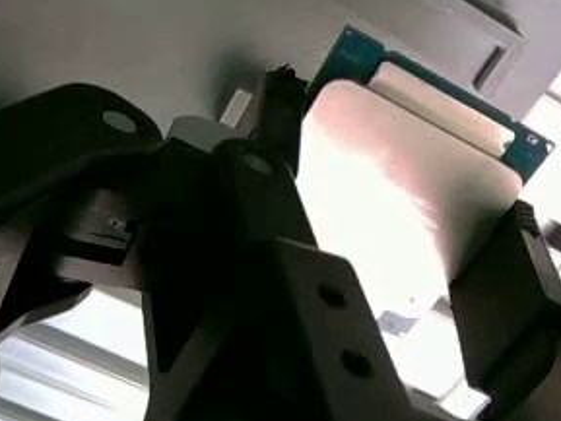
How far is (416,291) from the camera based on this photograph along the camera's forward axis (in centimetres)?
15.4

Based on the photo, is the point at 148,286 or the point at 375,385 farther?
the point at 148,286

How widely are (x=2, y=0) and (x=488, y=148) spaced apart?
0.13m

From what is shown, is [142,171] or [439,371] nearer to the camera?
[142,171]

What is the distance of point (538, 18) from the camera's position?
0.648 feet

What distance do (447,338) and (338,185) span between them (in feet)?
0.45

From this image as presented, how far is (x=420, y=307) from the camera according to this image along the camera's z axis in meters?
0.16

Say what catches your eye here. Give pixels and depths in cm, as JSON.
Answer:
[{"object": "cpu", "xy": [416, 156], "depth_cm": 14.2}]

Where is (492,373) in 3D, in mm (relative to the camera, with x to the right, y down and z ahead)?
(36, 28, 128)

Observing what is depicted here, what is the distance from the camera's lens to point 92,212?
10.7 centimetres

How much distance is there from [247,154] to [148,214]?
0.69 inches

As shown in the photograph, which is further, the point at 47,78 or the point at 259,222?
the point at 47,78

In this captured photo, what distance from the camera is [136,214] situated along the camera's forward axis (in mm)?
109

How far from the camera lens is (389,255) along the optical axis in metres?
0.15

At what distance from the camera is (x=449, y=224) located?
147 mm

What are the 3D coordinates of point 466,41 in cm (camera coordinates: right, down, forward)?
(4.7, -4.3, 19.3)

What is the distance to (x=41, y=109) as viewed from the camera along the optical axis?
104 mm

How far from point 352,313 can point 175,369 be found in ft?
0.09
